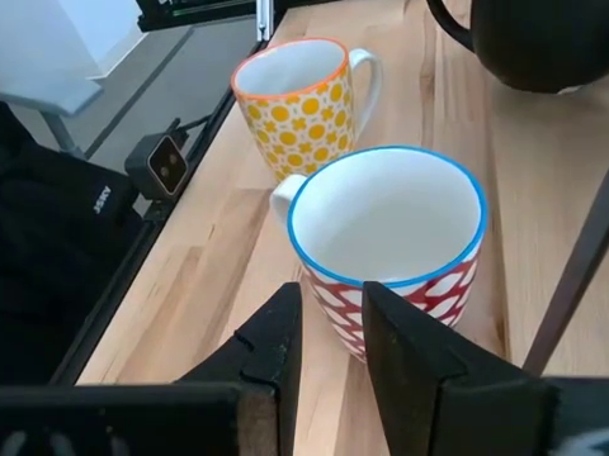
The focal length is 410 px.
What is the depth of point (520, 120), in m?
0.293
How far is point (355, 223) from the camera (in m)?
0.231
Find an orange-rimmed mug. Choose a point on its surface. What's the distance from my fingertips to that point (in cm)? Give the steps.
Where the fingertips would meet: pixel (333, 299), depth ≈ 10.9 cm
Orange-rimmed mug: pixel (292, 137), depth ≈ 28.9 cm
Forward = object depth - fingertip depth = 28.9 - 10.9 = 18.0 cm
Right of the fingertips ≈ -1.1 cm
Down from the fingertips ≈ -8.3 cm
Total distance = sqrt(forward^2 + right^2 + down^2) = sqrt(18.0^2 + (-1.1)^2 + (-8.3)^2) = 19.9 cm
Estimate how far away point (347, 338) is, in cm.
21.1
